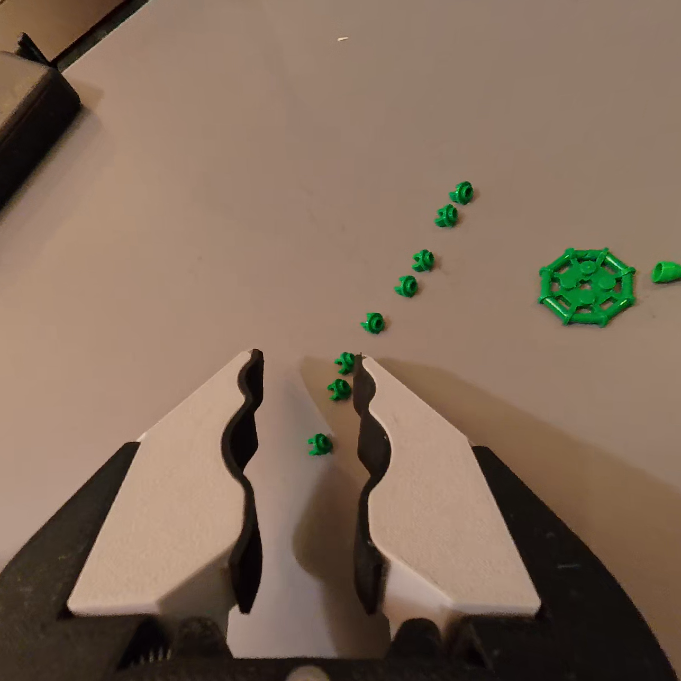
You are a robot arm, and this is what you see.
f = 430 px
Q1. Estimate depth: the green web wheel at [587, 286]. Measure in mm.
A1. 156 millimetres.

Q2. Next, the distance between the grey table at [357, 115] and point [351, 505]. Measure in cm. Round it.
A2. ~17 centimetres

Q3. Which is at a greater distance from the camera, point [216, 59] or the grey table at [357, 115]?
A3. Point [216, 59] sits farther back.

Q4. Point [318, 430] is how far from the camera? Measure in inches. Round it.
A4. Somewhere near 6 inches.

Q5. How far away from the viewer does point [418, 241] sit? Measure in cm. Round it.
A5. Roughly 18 centimetres.

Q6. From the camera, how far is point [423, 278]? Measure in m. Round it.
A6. Looks like 0.17 metres.

